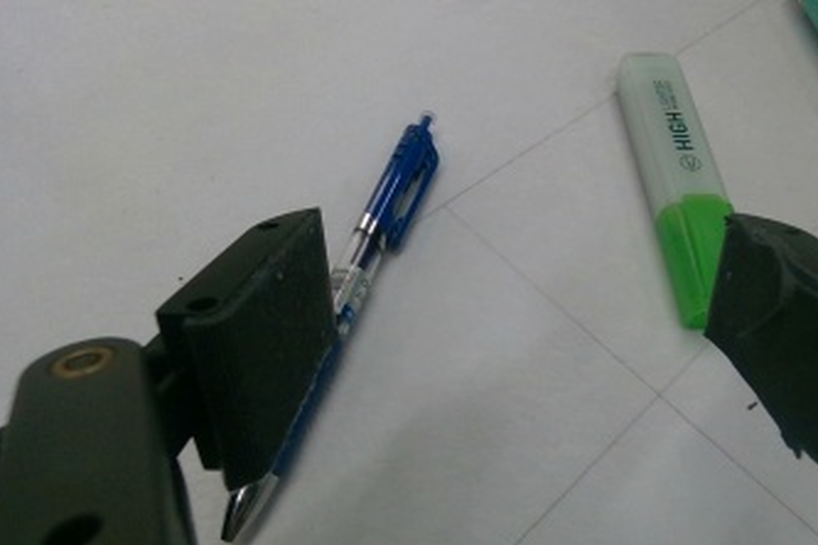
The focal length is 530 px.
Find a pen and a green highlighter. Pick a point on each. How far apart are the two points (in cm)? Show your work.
Pen: at (401, 190), depth ≈ 17.5 cm
Green highlighter: at (691, 207), depth ≈ 16.4 cm
Offset across the image ≈ 9.1 cm
Depth offset = 17.5 − 16.4 = 1.1 cm
Straight-line distance = √(offset across the image² + depth offset²) = √(9.1² + 1.1²) = 9.2 cm
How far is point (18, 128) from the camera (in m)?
0.197
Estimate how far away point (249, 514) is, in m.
0.122
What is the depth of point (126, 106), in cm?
20.5
